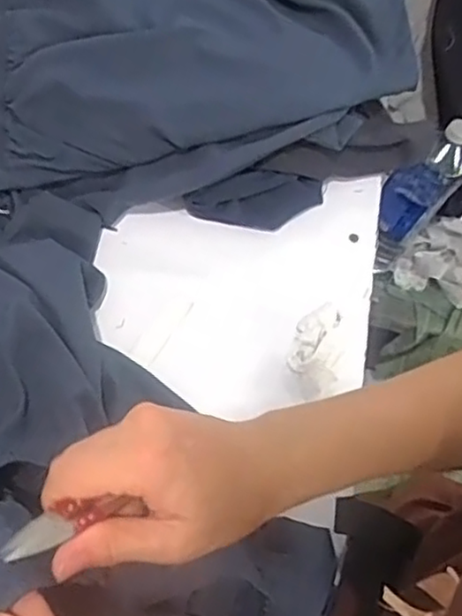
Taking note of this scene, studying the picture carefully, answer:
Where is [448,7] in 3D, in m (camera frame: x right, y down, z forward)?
(0.269, -0.379, 0.883)

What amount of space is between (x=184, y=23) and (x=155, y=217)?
0.157m

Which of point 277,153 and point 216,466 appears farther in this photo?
point 277,153

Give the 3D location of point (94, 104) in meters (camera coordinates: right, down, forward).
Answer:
(-0.107, -0.159, 0.511)

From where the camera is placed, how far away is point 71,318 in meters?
0.492

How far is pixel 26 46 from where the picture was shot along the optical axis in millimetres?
510

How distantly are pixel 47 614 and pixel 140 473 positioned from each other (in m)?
0.073

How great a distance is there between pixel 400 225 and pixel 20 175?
62.7cm

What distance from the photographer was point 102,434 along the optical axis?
314mm

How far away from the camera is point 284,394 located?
53.6cm

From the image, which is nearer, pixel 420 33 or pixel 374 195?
pixel 374 195

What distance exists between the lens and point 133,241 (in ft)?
1.838

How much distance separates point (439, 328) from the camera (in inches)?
44.29

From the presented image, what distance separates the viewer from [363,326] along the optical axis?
0.569m

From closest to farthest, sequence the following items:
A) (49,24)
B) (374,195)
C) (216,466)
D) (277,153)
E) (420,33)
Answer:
(216,466)
(49,24)
(277,153)
(374,195)
(420,33)

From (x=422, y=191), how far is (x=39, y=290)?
0.631 m

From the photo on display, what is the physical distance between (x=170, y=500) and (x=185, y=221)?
0.318 meters

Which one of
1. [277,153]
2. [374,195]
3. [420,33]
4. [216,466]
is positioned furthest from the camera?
[420,33]

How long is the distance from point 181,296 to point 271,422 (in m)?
0.220

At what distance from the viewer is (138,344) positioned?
528 mm

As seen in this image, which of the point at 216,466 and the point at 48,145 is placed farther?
the point at 48,145

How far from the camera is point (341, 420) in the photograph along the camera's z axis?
0.352m

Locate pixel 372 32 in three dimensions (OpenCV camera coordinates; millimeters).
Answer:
(123, -245, 614)
